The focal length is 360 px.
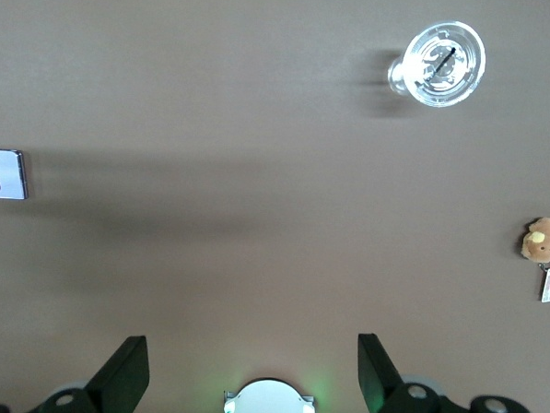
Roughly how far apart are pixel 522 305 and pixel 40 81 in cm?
94.2

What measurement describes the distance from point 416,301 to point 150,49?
0.641m

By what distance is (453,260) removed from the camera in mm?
641

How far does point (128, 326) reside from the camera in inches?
27.81

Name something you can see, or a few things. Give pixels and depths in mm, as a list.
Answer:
- phone (3,172): 613 mm

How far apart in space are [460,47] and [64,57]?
58.4cm

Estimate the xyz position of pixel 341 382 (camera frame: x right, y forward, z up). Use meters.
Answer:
(0.136, 0.721, -0.359)

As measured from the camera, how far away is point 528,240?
0.607 m

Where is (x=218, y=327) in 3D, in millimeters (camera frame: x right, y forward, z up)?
(-110, 697, -238)

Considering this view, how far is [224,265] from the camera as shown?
662 millimetres

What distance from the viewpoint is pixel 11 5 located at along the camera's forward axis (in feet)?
1.828

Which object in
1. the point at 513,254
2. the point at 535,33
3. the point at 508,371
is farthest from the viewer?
the point at 508,371

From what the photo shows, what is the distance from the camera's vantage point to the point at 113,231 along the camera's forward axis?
652 mm

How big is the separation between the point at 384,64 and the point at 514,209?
0.338m

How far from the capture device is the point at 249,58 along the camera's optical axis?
56.4 cm

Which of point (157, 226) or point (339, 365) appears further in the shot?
point (339, 365)

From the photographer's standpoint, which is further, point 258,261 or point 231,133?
point 258,261

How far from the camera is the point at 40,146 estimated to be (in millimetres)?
615
